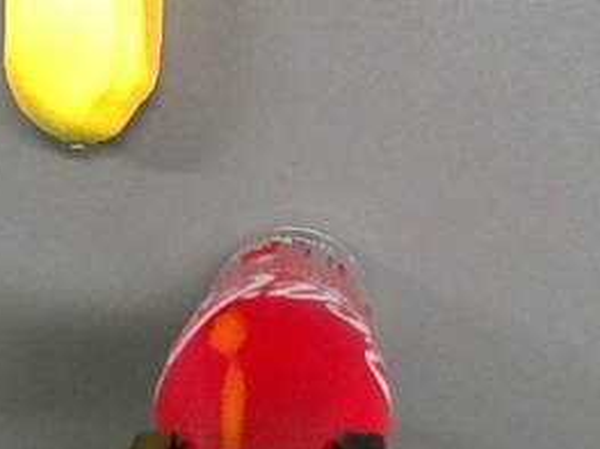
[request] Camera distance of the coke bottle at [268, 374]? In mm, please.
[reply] About 155 millimeters.
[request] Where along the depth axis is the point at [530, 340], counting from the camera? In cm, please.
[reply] It's roughly 30.1 centimeters from the lens.
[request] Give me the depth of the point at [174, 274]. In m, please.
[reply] Roughly 0.294 meters.
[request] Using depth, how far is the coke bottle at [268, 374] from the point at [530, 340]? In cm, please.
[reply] Looks like 16.9 centimeters.
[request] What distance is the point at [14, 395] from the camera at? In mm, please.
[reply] I'd estimate 299 millimeters.
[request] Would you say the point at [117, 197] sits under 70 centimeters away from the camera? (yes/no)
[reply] yes
